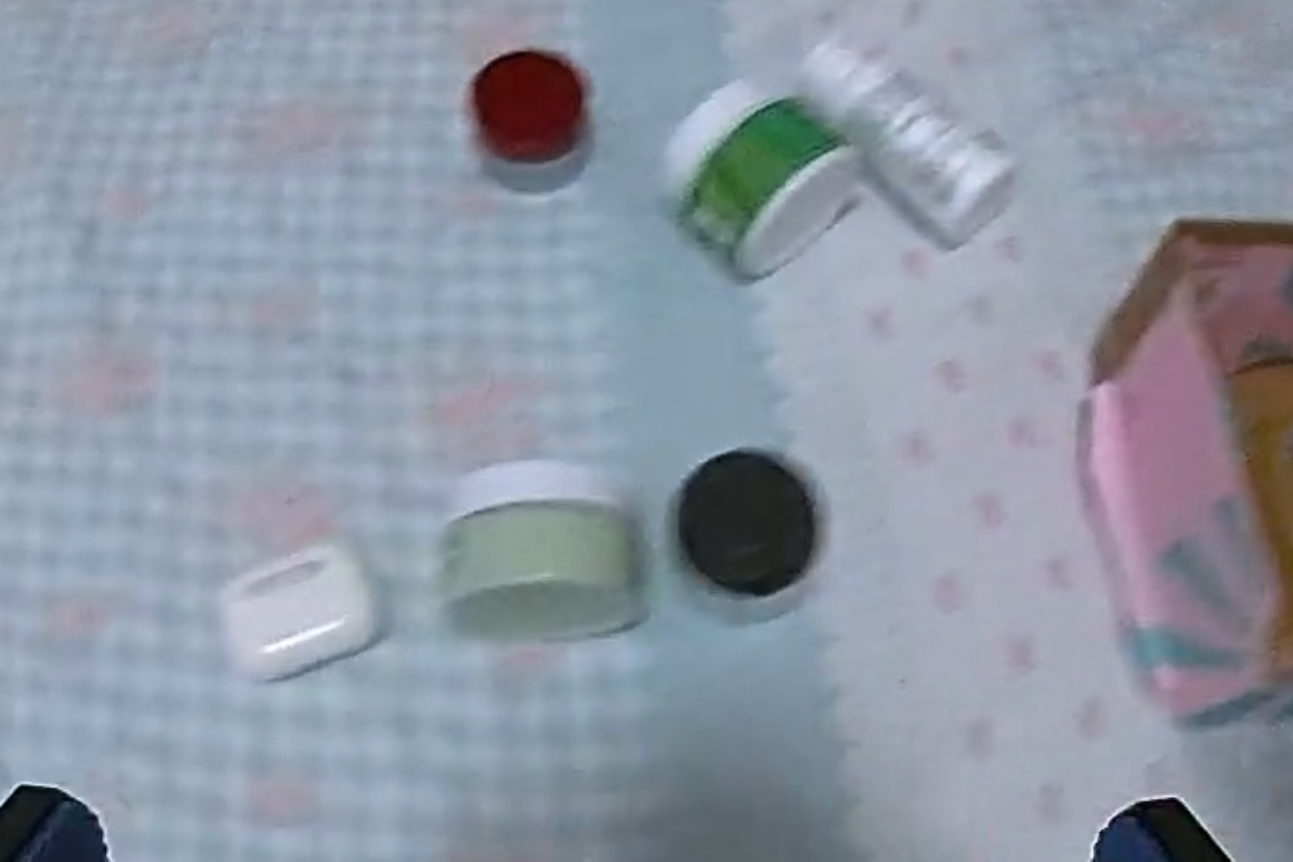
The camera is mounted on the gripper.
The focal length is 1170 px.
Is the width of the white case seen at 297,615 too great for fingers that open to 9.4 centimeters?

no

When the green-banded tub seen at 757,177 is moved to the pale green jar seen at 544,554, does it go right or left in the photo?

left

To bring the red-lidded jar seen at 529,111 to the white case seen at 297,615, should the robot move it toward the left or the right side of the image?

left

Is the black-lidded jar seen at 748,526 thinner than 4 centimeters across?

no

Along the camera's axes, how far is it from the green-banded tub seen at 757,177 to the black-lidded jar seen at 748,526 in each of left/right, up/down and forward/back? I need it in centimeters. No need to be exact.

1 centimeter left, then 15 centimeters down, then 4 centimeters back

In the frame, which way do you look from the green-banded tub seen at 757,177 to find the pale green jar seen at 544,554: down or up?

down

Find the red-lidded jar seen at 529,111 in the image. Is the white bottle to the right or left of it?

right

